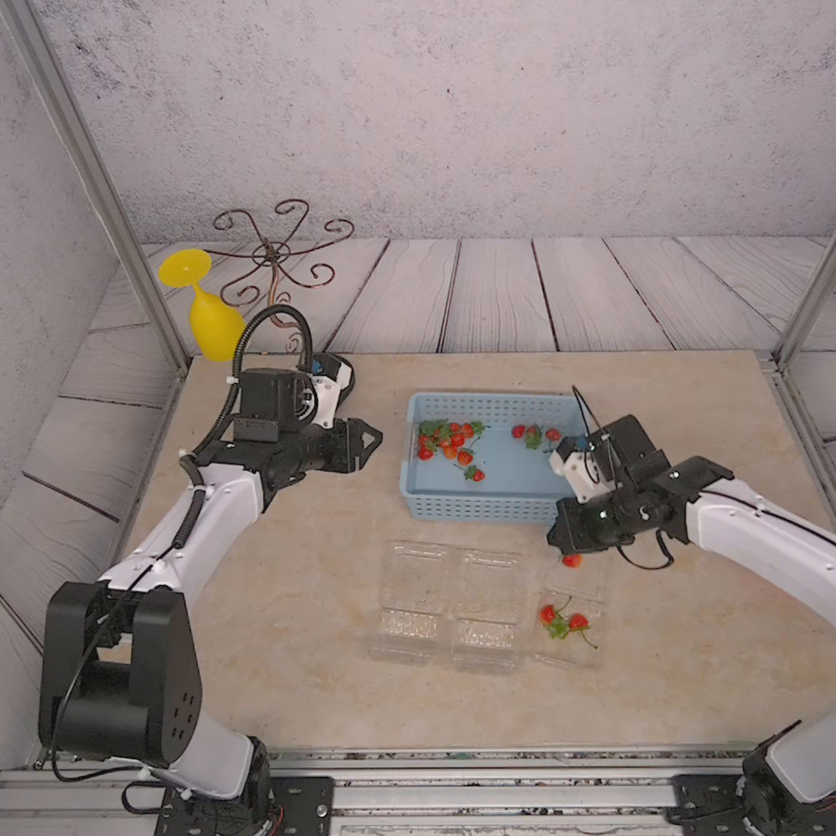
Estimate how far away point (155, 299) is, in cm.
114.0
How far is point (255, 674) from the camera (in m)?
0.85
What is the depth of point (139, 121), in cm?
92.3
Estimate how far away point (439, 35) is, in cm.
84.4
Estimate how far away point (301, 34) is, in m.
0.84
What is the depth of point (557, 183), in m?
1.01
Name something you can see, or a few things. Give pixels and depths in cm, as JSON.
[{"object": "yellow plastic wine glass", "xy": [211, 321], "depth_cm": 95.4}, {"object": "bronze wire glass rack", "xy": [275, 255], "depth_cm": 93.9}]
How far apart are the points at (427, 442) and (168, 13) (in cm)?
70.4
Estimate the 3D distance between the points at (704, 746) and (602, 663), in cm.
15.6
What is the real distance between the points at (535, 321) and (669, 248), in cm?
26.8
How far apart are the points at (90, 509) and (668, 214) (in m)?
1.02
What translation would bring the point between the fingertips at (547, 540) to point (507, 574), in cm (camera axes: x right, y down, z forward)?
-4.7, 6.6, 7.6
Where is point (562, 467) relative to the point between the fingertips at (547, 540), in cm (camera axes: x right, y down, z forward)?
1.3, -10.3, -4.2
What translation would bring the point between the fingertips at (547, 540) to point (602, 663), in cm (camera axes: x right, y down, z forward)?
7.0, 15.9, -1.8
